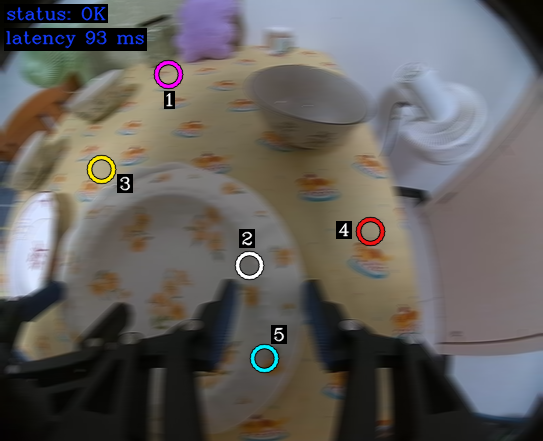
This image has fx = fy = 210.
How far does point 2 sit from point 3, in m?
0.255 m

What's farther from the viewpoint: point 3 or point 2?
point 3

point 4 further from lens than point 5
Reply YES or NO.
YES

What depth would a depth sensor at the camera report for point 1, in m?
0.305 m

